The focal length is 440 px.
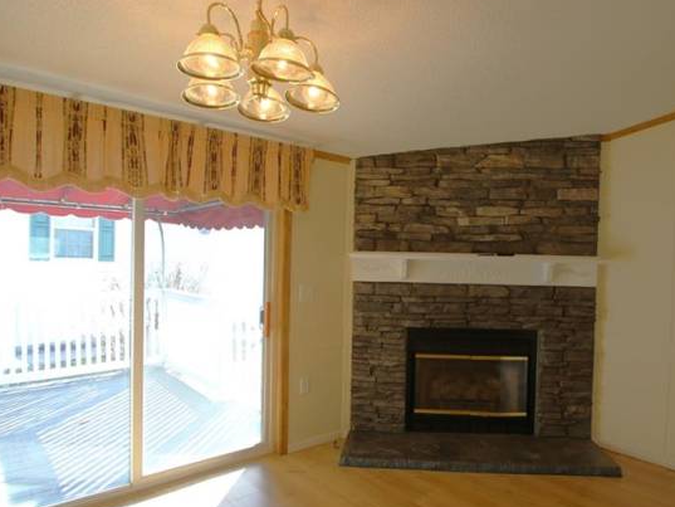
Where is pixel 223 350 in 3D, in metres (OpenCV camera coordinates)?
(-0.83, 0.72, 3.33)

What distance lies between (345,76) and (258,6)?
799mm

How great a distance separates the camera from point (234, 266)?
3294 millimetres

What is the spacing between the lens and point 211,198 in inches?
117

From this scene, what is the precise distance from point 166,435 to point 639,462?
337 cm

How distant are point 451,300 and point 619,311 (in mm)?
1281

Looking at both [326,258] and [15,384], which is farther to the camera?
[326,258]

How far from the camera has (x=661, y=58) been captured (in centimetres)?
197

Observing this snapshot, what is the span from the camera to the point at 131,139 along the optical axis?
2.68 metres

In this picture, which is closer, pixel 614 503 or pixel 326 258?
pixel 614 503

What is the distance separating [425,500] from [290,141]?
2.55m

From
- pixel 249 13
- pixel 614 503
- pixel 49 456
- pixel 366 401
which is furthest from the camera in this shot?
pixel 366 401

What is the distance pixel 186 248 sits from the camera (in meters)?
3.08

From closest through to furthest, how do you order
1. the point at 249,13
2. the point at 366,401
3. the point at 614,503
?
the point at 249,13
the point at 614,503
the point at 366,401

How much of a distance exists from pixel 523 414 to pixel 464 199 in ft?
5.95

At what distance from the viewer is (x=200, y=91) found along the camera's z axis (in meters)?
1.56

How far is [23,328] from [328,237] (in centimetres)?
199

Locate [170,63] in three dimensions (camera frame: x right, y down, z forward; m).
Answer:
(-0.76, -0.88, 2.19)

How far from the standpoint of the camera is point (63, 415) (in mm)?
3011

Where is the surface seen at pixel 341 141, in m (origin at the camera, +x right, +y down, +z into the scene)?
(0.04, -0.81, 3.27)

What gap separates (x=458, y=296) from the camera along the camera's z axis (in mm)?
3440

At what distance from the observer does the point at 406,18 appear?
5.54ft

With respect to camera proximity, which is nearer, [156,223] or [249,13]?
[249,13]
